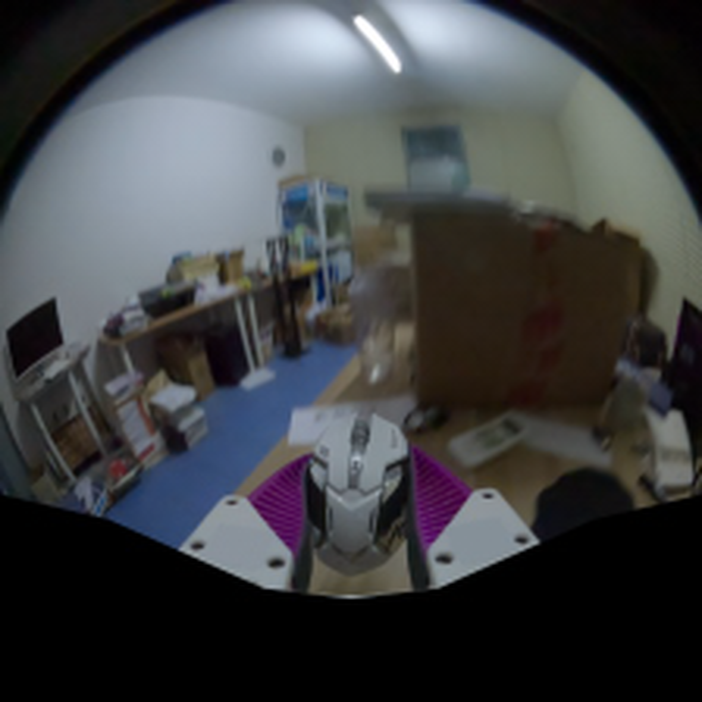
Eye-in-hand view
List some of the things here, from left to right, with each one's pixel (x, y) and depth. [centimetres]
- large cardboard box: [183, 358], 175.7 cm
- wooden desk: [186, 311], 162.6 cm
- white paper sheet: [305, 427], 43.3 cm
- white rectangular device: [477, 446], 32.3 cm
- large cardboard box: [512, 311], 34.7 cm
- wooden desk: [518, 474], 27.7 cm
- white paper sheet: [565, 440], 30.4 cm

